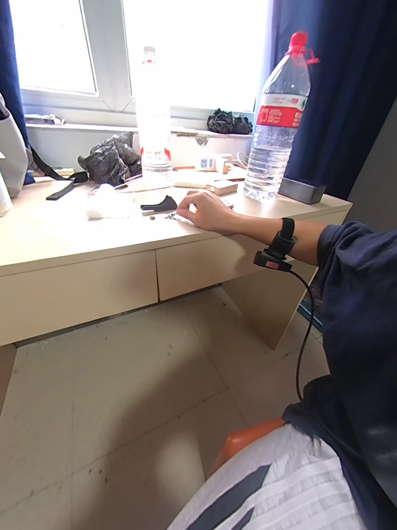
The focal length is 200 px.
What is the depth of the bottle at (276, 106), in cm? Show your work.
Edges: (304, 32), (251, 199)
Actual size: about 46.6 cm
Size in pixels = sqrt((304 - 251)^2 + (199 - 32)^2) = 175 px
Depth = focal length * actual size / size in pixels = 200 * 46.6 / 175 = 53.3 cm
